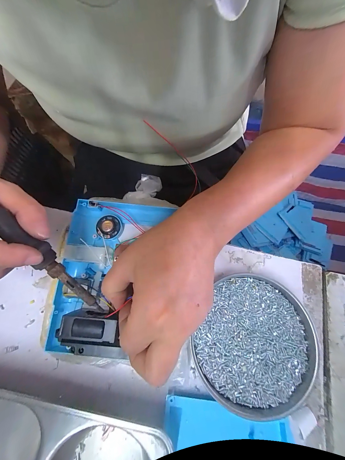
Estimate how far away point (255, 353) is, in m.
0.198
